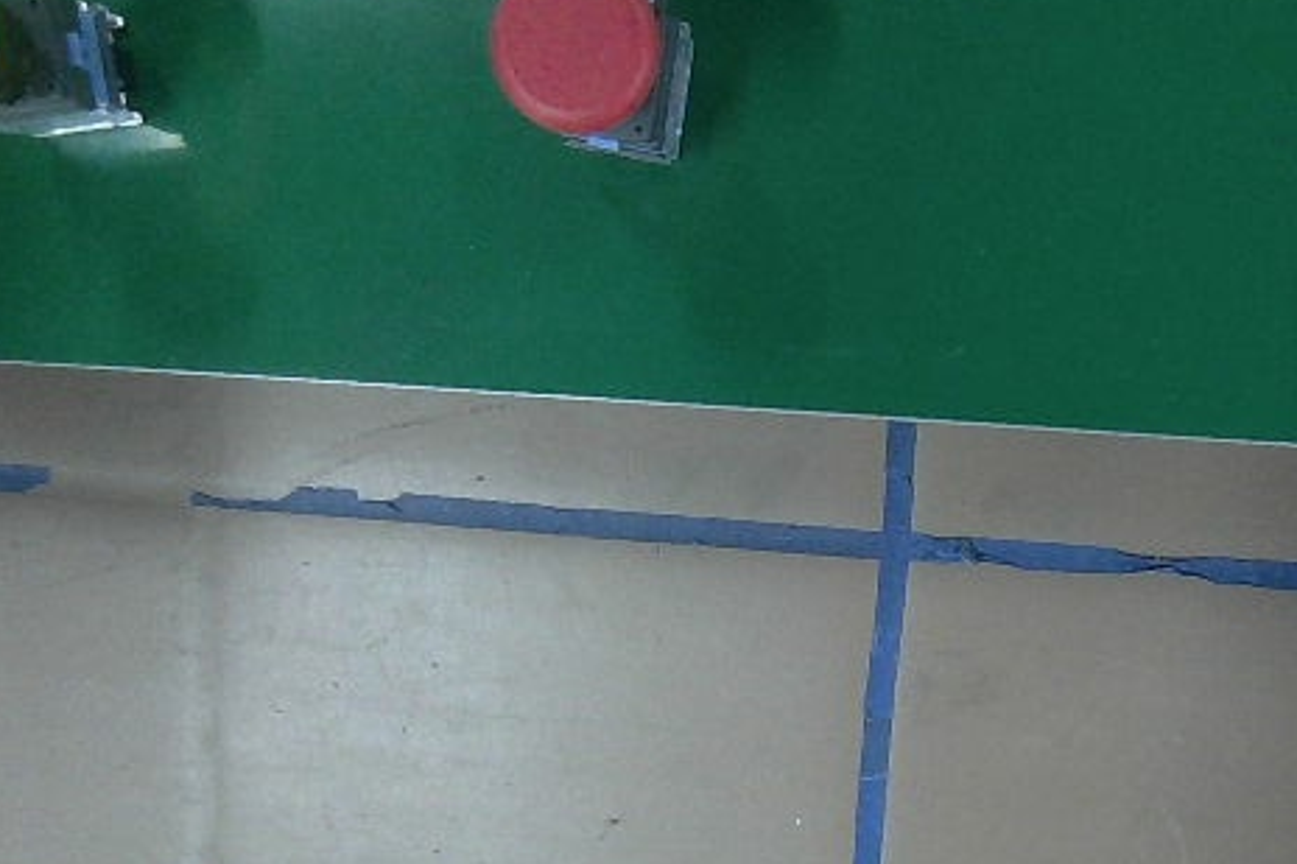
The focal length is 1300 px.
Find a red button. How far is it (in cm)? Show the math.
Location: (577, 26)
Endpoints: (493, 44), (661, 44)
Size in pixels = 661 - 493 = 168 px
Real size ≈ 3.8 cm
Depth = focal length * real size / size in pixels = 1300 * 3.8 / 168 = 29.4 cm
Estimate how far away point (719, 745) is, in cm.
46.8
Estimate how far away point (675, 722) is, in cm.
46.7
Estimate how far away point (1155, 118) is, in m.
0.355
